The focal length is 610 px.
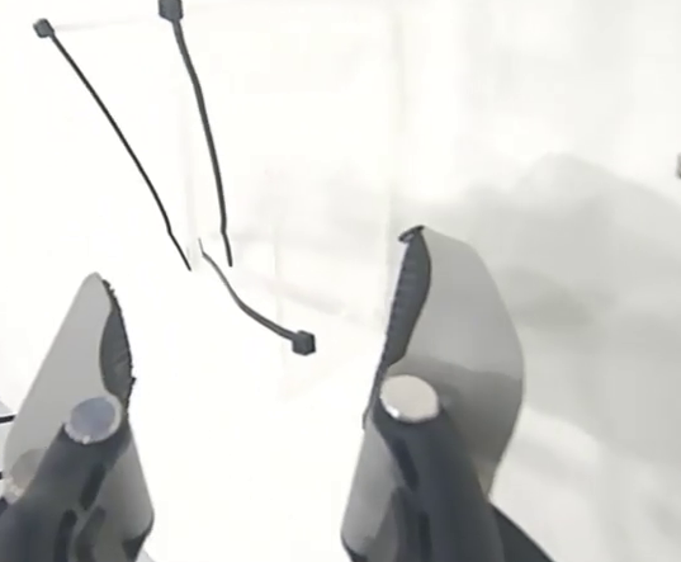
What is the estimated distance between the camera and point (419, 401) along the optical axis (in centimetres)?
8.3

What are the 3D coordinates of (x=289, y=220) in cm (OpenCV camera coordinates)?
(-1.6, -1.9, 18.2)

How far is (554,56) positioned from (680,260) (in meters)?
0.05

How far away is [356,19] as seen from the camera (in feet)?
0.48

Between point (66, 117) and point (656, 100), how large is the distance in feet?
0.74

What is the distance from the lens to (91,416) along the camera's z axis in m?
0.08

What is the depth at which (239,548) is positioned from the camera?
0.880ft

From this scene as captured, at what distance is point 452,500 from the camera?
7.4 centimetres

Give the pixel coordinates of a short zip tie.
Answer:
(265, 316)

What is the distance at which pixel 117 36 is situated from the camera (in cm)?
20.5

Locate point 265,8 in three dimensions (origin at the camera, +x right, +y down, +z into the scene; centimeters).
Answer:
(-2.1, -7.7, 16.1)

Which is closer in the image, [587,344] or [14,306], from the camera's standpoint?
[587,344]

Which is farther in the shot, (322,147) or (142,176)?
(142,176)

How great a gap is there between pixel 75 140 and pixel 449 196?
183mm

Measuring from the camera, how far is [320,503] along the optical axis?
0.715 feet

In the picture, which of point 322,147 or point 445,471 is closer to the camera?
point 445,471

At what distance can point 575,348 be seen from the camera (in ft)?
0.46

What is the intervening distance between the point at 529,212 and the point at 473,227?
14mm
